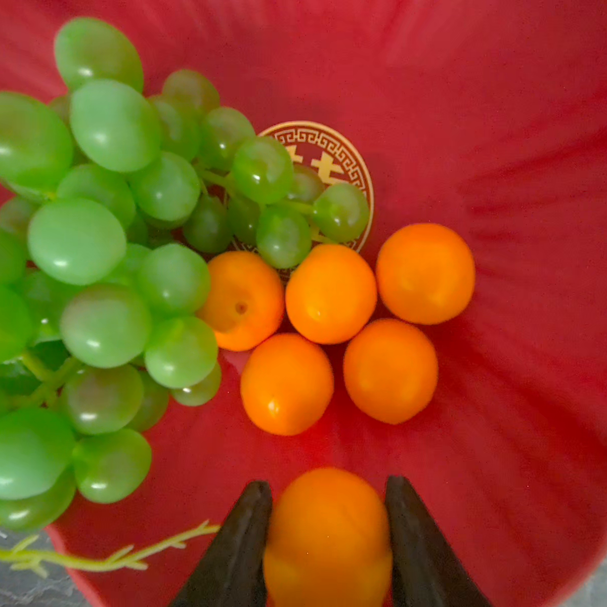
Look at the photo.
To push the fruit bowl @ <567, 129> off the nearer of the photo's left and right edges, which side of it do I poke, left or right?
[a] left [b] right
a
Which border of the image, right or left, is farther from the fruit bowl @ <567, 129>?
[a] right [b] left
b
